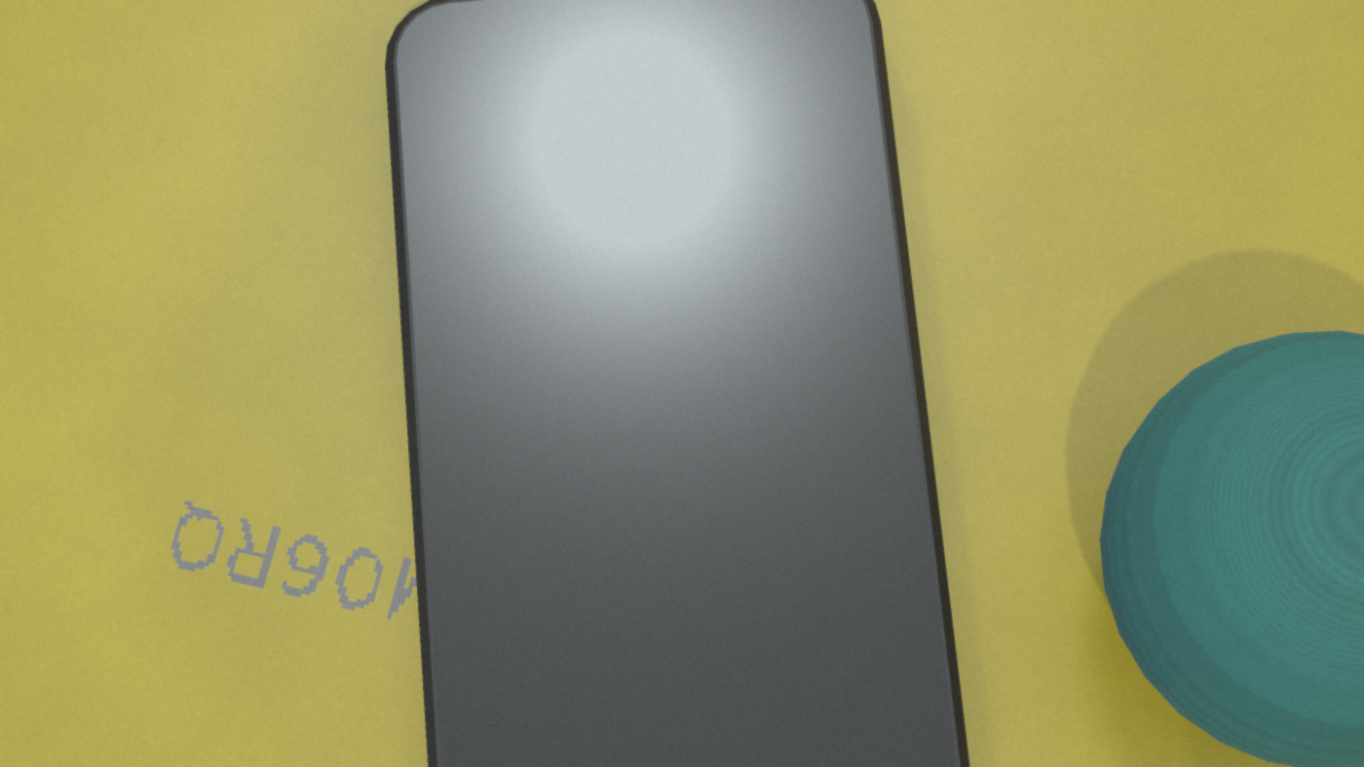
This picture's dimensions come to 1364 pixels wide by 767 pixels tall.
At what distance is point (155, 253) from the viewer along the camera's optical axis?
1.127 ft

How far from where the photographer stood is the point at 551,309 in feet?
1.09

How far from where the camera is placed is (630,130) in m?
0.34

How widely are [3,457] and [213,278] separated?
40mm

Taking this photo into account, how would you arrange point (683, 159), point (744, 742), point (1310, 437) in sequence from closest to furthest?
1. point (1310, 437)
2. point (744, 742)
3. point (683, 159)

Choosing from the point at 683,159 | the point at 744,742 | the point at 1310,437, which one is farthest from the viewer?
the point at 683,159

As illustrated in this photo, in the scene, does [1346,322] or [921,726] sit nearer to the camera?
[921,726]

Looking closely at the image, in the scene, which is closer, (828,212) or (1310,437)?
(1310,437)

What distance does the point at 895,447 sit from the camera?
0.33m

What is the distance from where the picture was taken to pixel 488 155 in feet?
1.11

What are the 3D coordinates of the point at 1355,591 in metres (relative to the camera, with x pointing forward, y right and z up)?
(0.274, 0.079, -0.025)

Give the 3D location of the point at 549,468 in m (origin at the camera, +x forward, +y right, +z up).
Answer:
(0.326, -0.019, -0.012)

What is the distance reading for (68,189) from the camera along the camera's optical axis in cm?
34.6

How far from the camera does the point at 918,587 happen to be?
32.2cm

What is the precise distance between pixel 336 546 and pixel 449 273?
0.04 m

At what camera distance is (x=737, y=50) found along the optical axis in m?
0.34

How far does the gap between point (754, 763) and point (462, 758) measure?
4.0 cm

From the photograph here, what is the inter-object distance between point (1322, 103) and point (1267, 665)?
10.5 centimetres

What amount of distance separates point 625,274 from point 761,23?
0.143ft

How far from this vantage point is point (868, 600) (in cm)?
32.1

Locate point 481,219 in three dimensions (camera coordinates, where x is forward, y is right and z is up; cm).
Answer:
(33.6, -2.9, 2.4)

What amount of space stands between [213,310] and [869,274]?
96 millimetres
